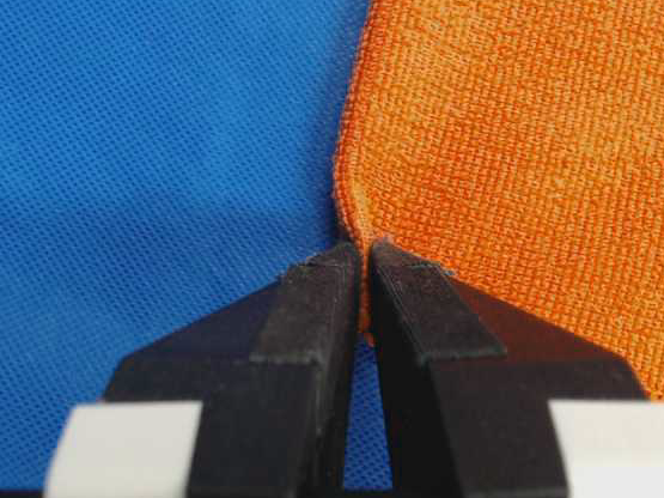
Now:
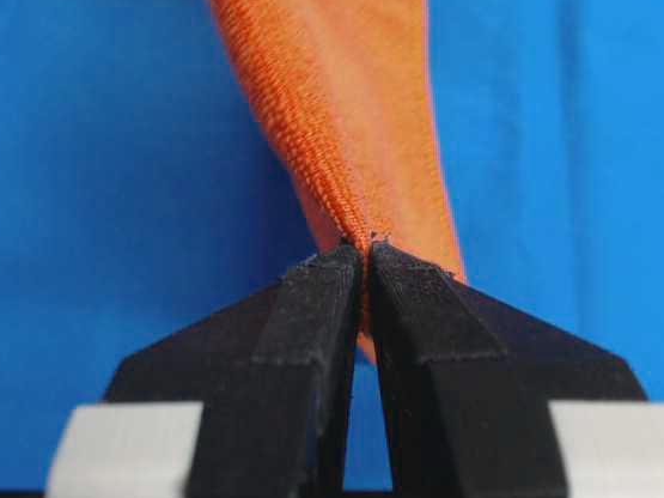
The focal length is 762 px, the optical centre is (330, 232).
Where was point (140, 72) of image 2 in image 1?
out of view
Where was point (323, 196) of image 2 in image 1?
moved
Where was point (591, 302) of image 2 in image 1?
out of view
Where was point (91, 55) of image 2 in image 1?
out of view
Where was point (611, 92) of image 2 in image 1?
out of view
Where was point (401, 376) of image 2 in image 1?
on the gripper
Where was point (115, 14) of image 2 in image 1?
out of view
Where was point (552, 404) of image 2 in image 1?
on the gripper
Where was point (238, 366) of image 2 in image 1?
on the gripper
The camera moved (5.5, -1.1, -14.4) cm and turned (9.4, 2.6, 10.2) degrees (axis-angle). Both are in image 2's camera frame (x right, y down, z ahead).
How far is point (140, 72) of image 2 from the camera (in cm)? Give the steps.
Match in image 1: out of view, so can't triangulate
Depth by eye ≈ 34.0 cm
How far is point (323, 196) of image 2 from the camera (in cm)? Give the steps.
Match in image 1: it moved, so can't triangulate
Depth by eye ≈ 16.3 cm
